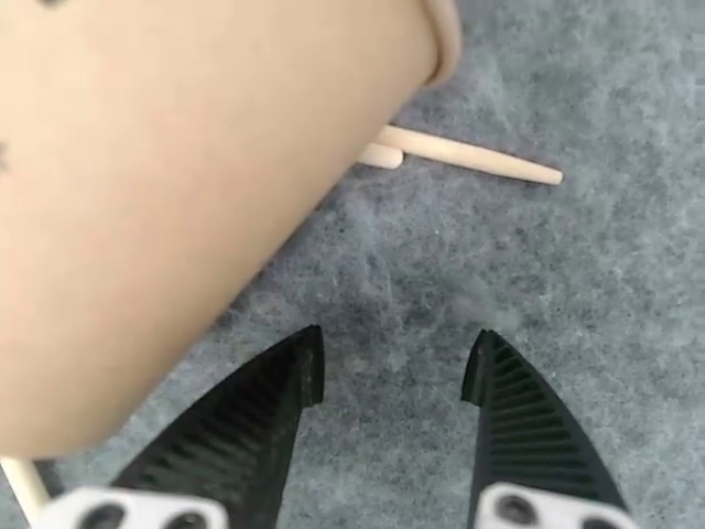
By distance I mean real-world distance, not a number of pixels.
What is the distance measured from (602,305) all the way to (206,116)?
0.13m

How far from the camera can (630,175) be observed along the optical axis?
0.14m

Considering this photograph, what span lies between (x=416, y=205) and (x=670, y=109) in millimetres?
79

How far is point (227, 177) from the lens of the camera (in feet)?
0.23

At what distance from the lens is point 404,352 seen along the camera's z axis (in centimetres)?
13.9

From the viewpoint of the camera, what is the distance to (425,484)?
0.14 metres

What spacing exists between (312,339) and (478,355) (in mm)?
42

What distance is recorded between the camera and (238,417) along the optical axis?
0.302 feet

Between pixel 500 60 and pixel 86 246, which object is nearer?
pixel 86 246

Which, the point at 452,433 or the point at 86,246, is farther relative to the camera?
the point at 452,433

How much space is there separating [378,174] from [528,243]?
47 mm

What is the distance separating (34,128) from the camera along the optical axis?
6.0cm

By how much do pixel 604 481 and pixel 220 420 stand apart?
0.07m

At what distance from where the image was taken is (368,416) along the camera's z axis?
0.14m

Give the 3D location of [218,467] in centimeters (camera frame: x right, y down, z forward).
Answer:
(-2.1, 3.3, 8.1)

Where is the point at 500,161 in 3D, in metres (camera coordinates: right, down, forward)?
(0.041, -0.026, 0.135)

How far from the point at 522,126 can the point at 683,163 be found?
5.0 centimetres

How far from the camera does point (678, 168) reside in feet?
0.48

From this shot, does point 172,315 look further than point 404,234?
No

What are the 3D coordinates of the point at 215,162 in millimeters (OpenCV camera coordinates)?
(-18, -13, 69)

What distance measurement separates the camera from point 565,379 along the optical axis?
0.485ft
